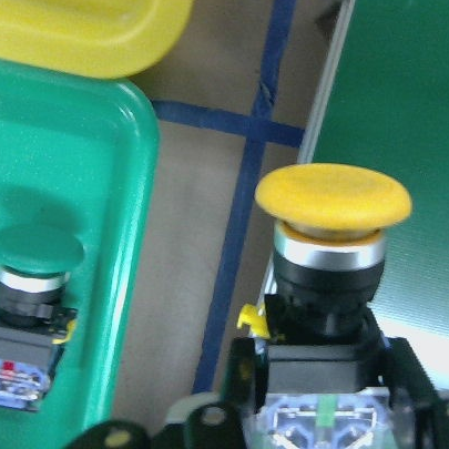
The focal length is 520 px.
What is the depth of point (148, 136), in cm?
21.5
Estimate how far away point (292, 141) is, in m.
0.247
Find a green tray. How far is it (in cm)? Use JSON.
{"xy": [28, 144], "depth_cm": 23.5}
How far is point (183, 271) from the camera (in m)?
0.256
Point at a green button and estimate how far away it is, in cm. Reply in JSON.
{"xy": [32, 248], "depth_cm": 21.9}
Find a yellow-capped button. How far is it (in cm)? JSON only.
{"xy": [326, 196], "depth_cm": 13.8}
